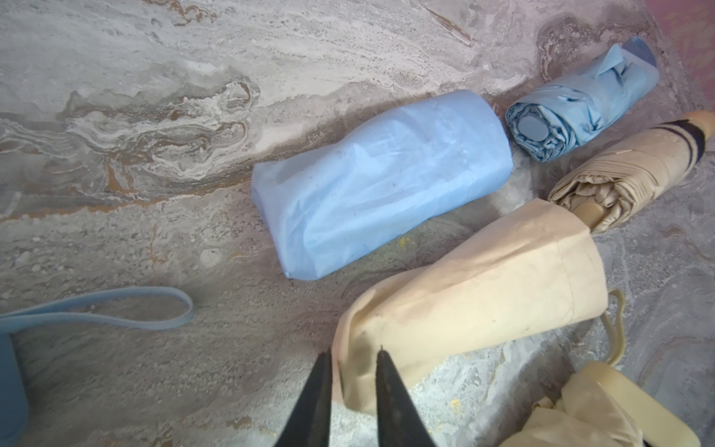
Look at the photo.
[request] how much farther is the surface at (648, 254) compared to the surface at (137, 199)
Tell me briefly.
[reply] 0.098 meters behind.
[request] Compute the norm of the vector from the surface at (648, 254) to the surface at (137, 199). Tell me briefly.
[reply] Straight line: 0.404 meters.
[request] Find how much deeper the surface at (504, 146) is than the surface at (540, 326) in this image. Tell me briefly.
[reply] Around 0.037 meters deeper.
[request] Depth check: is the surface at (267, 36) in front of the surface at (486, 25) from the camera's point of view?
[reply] Yes
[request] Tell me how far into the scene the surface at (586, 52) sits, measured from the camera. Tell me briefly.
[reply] I'd say 0.274 meters.
